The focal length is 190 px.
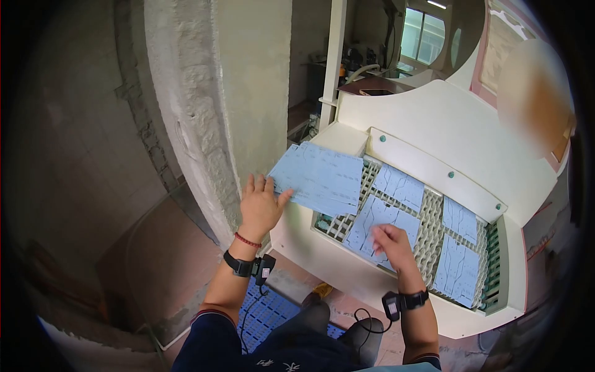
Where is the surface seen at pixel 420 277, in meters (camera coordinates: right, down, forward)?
(0.254, 0.195, 0.277)

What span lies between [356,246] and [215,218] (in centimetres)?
75.9

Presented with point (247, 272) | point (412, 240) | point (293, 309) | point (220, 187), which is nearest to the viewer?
point (247, 272)

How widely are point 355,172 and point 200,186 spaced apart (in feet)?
2.078

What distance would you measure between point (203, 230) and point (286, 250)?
109.9 cm

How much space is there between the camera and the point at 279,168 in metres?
0.496

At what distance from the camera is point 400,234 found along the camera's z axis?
1.063 ft

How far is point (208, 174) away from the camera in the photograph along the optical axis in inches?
24.85

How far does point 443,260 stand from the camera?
15.52 inches

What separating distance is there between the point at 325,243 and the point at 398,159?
42.4 centimetres

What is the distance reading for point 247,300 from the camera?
1049 mm

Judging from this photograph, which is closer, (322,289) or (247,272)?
(247,272)

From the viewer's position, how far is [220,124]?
0.573 metres

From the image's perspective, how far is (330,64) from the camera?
0.626 m

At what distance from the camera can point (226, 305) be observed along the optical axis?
30.3cm

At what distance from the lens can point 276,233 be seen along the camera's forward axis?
2.137 ft

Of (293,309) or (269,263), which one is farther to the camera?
(293,309)

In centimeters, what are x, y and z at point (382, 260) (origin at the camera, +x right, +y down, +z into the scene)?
(22.8, 20.6, 41.4)

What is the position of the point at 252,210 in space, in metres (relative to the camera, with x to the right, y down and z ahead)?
(-0.080, 0.062, 0.376)

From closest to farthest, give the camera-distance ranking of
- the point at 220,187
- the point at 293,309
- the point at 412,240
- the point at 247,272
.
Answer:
the point at 247,272, the point at 412,240, the point at 220,187, the point at 293,309

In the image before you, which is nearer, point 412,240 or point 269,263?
point 269,263

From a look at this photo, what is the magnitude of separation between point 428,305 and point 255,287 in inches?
45.14

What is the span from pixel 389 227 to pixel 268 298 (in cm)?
105.7
